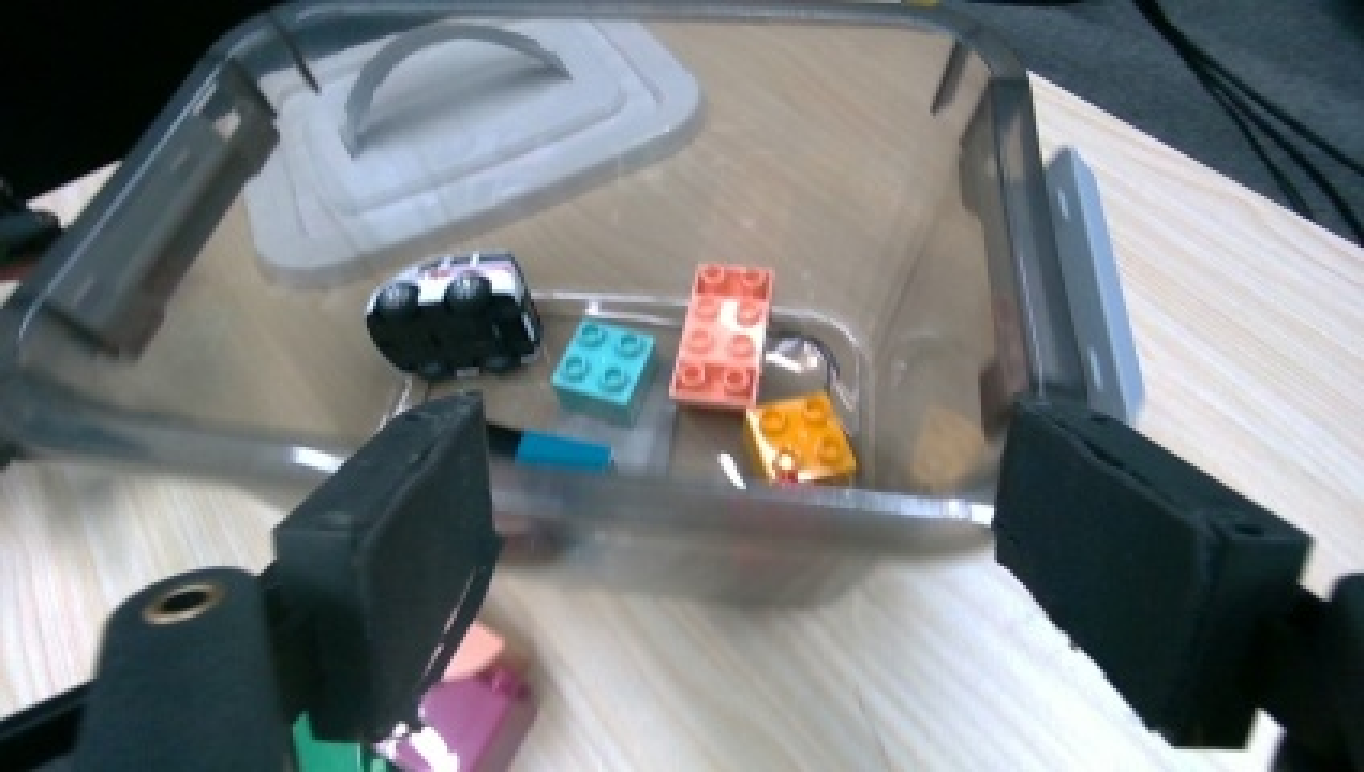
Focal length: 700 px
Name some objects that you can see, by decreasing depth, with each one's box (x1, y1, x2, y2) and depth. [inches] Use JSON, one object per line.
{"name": "orange toy brick", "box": [669, 264, 772, 412], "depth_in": 10.5}
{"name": "black and white toy", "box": [367, 251, 544, 380], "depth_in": 10.4}
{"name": "teal toy brick", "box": [553, 322, 656, 425], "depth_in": 10.4}
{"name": "orange toy brick", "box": [743, 392, 856, 482], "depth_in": 9.7}
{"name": "blue plastic piece", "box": [515, 431, 611, 473], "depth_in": 9.4}

